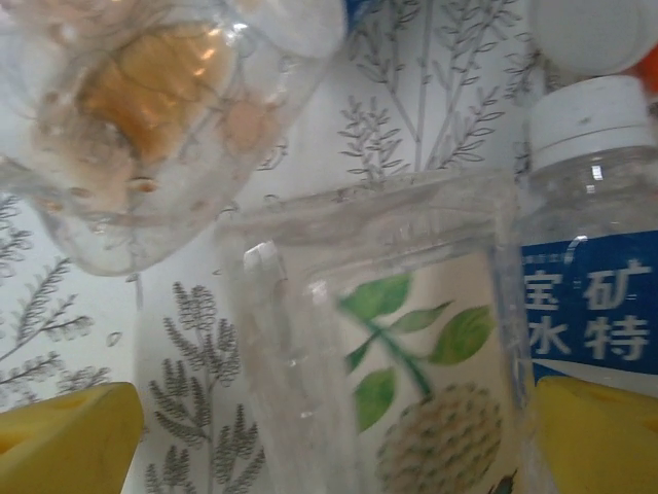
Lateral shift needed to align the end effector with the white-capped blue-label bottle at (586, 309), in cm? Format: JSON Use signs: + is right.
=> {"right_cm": 5.7}
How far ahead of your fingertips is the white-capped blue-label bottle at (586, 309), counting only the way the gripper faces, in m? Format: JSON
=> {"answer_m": 0.007}
